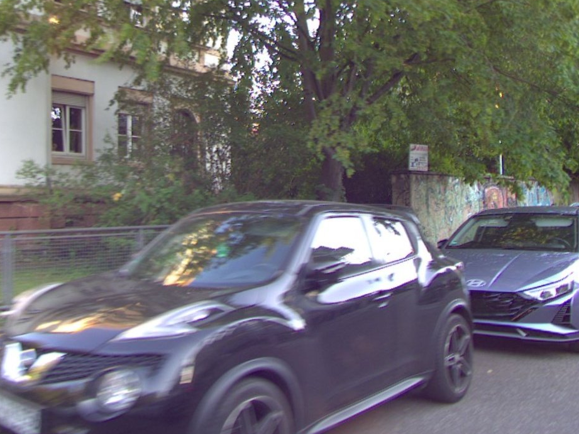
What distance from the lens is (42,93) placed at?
41.4 feet

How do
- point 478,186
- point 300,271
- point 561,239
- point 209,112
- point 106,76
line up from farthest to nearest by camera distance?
point 478,186 > point 106,76 > point 209,112 > point 561,239 > point 300,271

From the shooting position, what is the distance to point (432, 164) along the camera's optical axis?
16587mm

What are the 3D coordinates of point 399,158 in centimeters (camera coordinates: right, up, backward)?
(262, 140, -1615)

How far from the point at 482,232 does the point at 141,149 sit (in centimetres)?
694

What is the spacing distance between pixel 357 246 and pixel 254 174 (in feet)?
27.4

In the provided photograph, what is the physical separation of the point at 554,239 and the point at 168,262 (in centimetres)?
592

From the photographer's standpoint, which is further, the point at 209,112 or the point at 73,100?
the point at 73,100

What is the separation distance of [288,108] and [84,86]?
16.6ft

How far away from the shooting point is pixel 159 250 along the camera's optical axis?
4234 mm

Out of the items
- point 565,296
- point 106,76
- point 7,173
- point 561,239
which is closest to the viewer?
point 565,296

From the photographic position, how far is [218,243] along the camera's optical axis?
409 cm

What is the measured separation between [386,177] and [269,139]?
540 cm

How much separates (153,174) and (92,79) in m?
5.62

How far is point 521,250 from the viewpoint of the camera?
7.37 meters

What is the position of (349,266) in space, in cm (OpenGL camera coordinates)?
(41, -34, -473)

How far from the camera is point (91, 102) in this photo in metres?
14.7

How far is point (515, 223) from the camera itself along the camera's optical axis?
8.80 m

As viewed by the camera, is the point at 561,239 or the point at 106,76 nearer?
the point at 561,239

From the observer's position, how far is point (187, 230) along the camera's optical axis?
4.43m

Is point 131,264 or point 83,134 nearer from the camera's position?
point 131,264

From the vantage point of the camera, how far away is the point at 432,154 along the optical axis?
16059 millimetres

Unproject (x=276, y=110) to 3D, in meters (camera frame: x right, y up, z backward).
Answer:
(-0.29, 2.13, -13.06)
